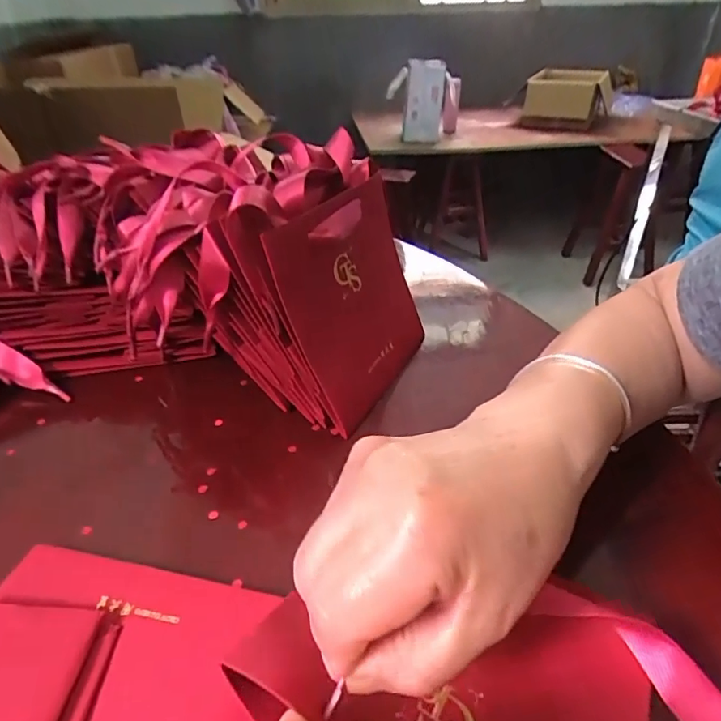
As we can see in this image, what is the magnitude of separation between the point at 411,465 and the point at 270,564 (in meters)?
0.324

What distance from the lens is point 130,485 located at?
43.0cm

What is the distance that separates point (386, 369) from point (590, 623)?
0.705 ft

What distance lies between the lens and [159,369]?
1.351ft

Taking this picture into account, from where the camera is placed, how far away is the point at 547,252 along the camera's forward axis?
2621 mm

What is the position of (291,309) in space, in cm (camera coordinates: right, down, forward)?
(-4.2, -3.0, 31.2)

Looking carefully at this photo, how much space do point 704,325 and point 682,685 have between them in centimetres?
17.1

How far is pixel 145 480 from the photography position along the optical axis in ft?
1.415

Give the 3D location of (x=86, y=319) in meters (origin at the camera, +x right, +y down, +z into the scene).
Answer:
(-0.214, -0.032, 0.405)

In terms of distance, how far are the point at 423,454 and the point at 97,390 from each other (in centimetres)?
32.9

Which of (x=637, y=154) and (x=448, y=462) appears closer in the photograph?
(x=448, y=462)

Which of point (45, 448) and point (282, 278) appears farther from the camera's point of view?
point (45, 448)

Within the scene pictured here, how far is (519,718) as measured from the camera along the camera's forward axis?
0.203m

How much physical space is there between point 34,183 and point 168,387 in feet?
0.699

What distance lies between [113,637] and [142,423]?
0.218 meters

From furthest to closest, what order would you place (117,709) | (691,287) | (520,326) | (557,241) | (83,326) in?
(557,241) → (520,326) → (83,326) → (691,287) → (117,709)

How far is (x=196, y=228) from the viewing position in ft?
1.046

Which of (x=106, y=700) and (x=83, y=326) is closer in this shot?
(x=106, y=700)

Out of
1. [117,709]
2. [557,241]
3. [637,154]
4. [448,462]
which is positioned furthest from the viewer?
[557,241]

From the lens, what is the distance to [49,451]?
1.357ft

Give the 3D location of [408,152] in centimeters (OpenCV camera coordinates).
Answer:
(22.5, -97.0, 242.3)

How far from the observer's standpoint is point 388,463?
6.59 inches

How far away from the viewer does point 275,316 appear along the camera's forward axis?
310mm
